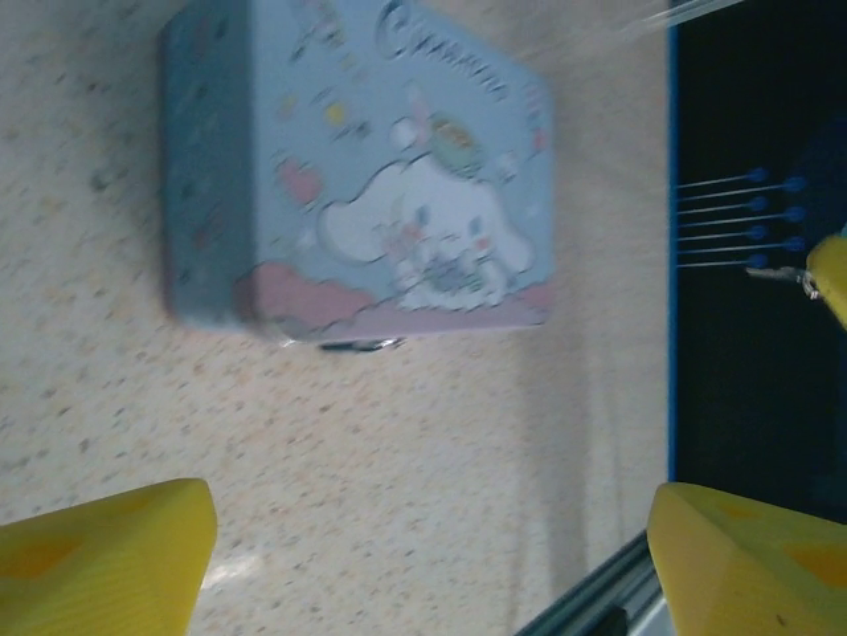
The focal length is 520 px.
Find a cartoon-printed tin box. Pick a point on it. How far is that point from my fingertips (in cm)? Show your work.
Where the fingertips would meet: at (430, 506), depth: about 9.3 cm
Cartoon-printed tin box: at (357, 166), depth: about 17.6 cm
Ahead = object depth - fingertip depth = 17.6 - 9.3 = 8.3 cm
Right of the fingertips: about -2.4 cm
Down from the fingertips: about -8.6 cm
Total distance = sqrt(ahead^2 + right^2 + down^2) = sqrt(8.3^2 + (-2.4)^2 + (-8.6)^2) = 12.2 cm
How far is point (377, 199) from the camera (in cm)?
18.3
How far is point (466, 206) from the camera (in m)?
0.221
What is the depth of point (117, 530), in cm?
7.0
